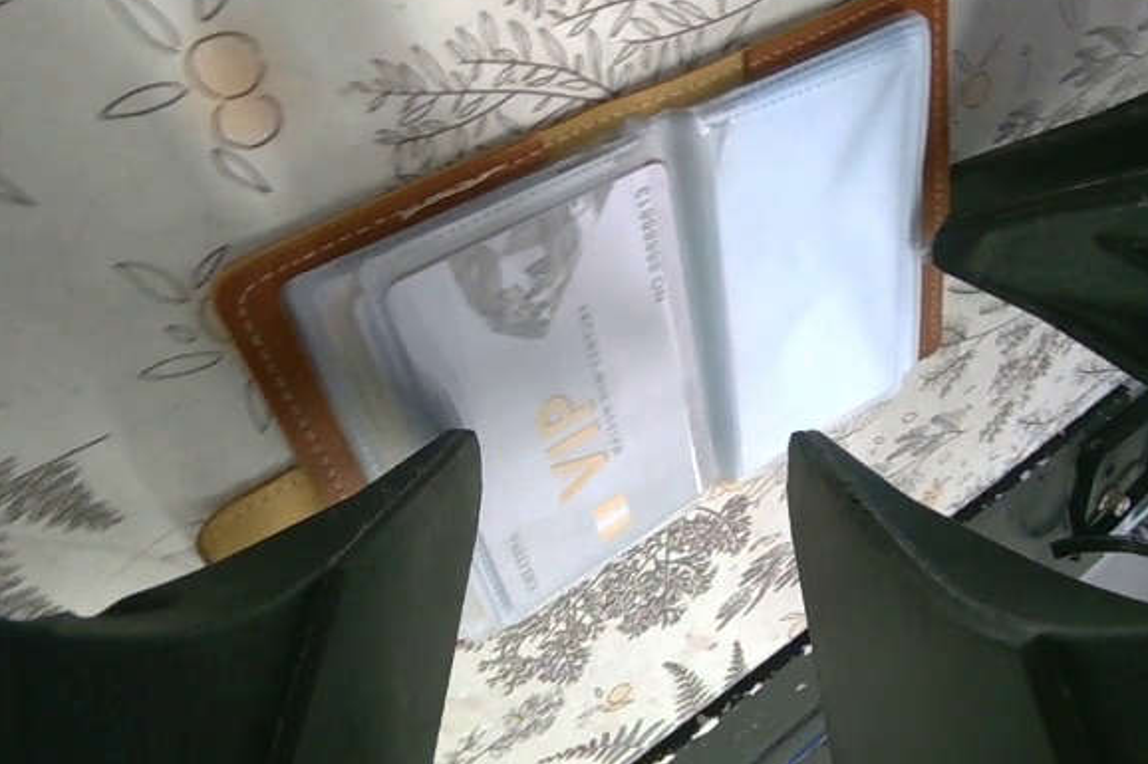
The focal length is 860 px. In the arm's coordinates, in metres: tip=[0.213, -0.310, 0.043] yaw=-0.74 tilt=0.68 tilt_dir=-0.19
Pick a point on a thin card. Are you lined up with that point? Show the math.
Thin card: pixel (531, 324)
Spot straight below the gripper: (576, 381)
Offset right in the image ~ -0.009 m
Offset up in the image ~ 0.015 m
Image right, in the arm's axes = (cos(yaw), sin(yaw)) = (cos(-0.74), sin(-0.74)) = (0.738, -0.674)
Image up, in the arm's axes = (-sin(yaw), cos(yaw)) = (0.674, 0.738)
Move = offset right * image right + offset up * image up = -0.009 * (0.738, -0.674) + 0.015 * (0.674, 0.738) = (0.003, 0.017) m
Target = tip + move = (0.213, -0.310) + (0.003, 0.017) = (0.216, -0.293) m
Length of the move = sqrt(0.003**2 + 0.017**2) = 0.017 m
Lined up (within 0.02 m)? 0.017 < 0.02, so yes
